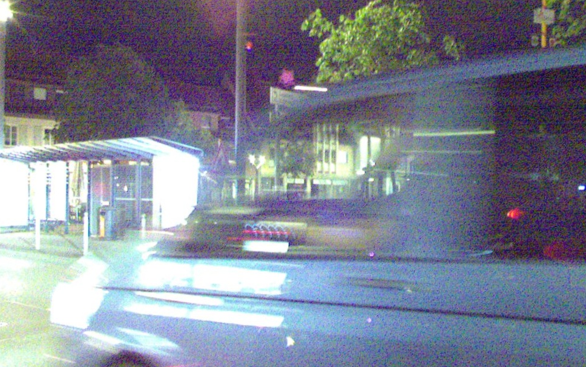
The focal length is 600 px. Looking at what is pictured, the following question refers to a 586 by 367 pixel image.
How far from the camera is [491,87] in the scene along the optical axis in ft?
6.97

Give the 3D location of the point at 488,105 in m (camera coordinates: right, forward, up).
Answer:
(0.71, 2.27, 0.27)

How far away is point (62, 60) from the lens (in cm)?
4557

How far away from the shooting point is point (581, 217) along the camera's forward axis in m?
1.82

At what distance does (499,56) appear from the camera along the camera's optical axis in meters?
2.02

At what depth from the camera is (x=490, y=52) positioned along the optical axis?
6.67ft

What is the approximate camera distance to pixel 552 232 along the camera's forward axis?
2097 millimetres

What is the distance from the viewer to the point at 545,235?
210cm

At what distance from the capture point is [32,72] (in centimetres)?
4217

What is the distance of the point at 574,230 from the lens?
1772mm

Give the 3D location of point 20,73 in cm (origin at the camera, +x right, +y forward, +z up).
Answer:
(-1909, 4092, 744)

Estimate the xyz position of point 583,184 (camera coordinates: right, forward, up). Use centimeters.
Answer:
(82, 179, 0)
